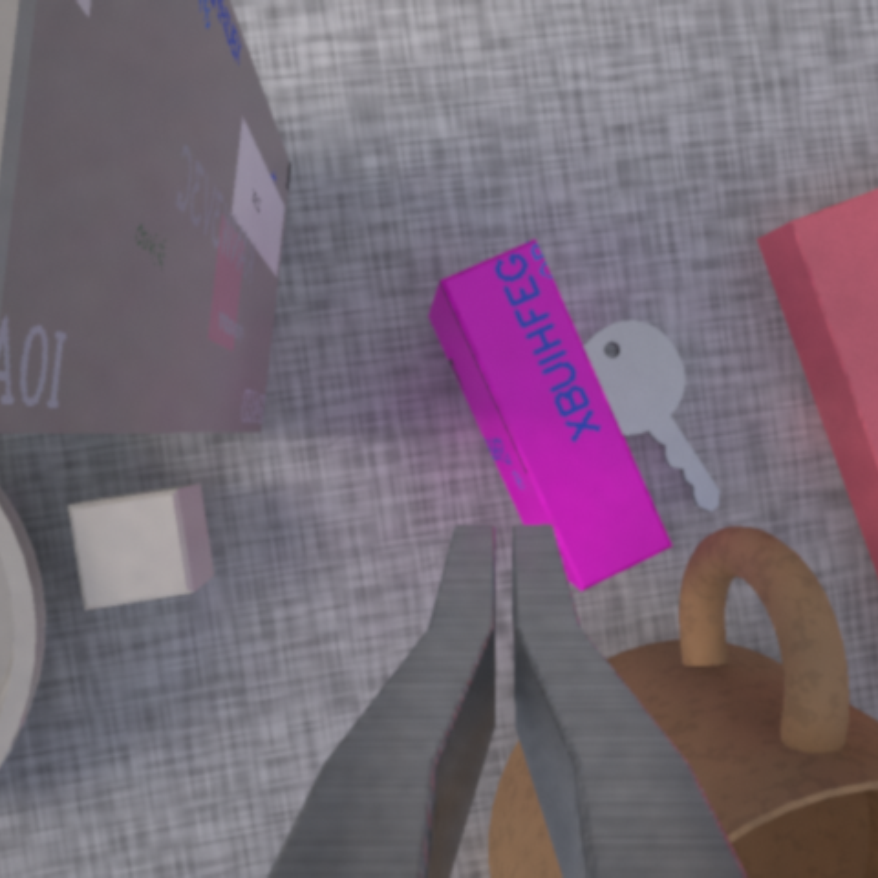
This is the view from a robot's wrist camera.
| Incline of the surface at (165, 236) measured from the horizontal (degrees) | 90 degrees |
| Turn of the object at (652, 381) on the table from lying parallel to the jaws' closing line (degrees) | 47 degrees |
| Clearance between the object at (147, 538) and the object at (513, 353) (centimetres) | 6.4 cm |
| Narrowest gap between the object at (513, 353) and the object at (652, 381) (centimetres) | 0.5 cm |
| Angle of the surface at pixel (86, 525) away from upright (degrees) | 90 degrees |
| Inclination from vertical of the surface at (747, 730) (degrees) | 0 degrees |
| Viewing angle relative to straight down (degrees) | 4 degrees |
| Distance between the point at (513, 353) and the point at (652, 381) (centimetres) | 5.9 cm |
